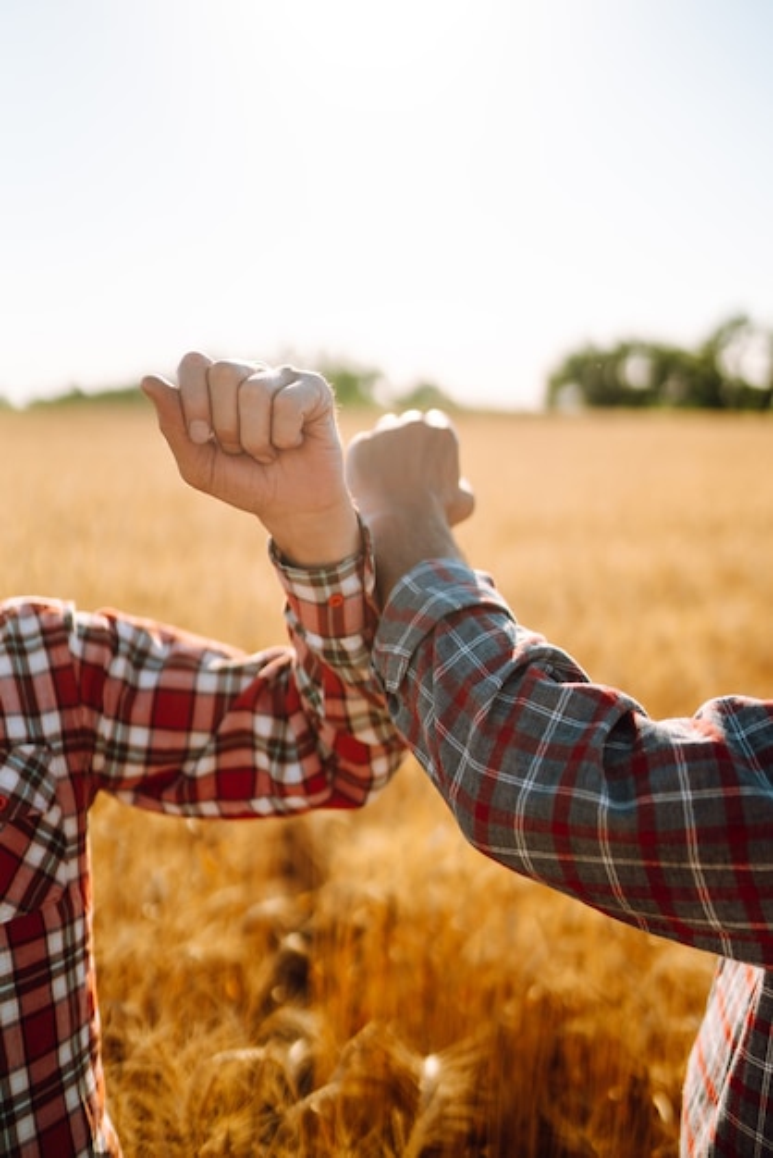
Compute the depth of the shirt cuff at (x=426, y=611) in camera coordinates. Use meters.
0.939 m.
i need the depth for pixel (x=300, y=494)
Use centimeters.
98.1 cm.
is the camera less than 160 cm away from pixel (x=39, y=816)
Yes.
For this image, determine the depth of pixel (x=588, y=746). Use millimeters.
832 mm.
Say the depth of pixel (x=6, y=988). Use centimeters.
99.4 cm.
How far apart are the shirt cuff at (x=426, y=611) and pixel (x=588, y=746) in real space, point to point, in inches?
6.9 in.
